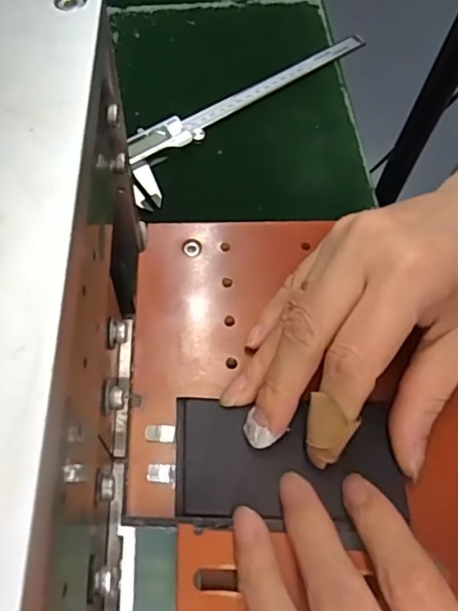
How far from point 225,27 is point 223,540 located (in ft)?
1.587

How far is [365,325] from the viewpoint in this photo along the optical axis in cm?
20.0

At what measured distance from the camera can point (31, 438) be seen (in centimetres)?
9.5

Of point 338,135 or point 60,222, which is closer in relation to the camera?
point 60,222

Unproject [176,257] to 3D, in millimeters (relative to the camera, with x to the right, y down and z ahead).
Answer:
(-27, -26, 266)

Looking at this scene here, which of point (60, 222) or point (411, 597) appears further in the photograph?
point (411, 597)

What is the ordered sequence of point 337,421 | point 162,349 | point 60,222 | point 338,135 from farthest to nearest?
point 338,135 → point 162,349 → point 337,421 → point 60,222

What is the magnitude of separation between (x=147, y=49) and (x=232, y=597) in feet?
1.530

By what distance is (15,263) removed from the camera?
0.353ft

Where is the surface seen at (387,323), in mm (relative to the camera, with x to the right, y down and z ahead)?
(54, 4, 199)

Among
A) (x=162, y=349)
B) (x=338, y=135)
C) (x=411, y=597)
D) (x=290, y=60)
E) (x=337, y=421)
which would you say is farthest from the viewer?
(x=290, y=60)

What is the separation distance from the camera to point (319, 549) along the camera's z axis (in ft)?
0.617

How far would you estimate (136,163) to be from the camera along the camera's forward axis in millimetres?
416

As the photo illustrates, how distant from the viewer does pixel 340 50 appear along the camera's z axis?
49.5 centimetres

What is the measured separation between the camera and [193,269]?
0.867 ft

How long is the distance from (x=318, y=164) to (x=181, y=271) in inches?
8.93

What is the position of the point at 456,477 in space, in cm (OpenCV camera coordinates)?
(8.7, 6.4, 23.7)

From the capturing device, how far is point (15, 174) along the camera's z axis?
0.118m

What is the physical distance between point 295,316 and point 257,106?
305 mm

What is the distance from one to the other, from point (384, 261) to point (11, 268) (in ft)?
0.445

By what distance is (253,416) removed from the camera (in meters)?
0.218

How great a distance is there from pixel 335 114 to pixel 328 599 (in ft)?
1.279

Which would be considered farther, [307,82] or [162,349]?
[307,82]
